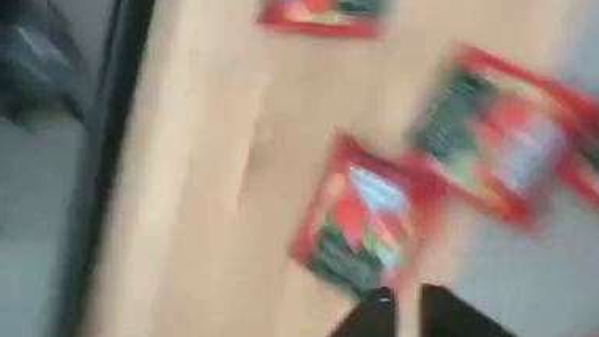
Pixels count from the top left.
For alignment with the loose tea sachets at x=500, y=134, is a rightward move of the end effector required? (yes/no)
Yes
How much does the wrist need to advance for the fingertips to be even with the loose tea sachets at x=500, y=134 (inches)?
4.9
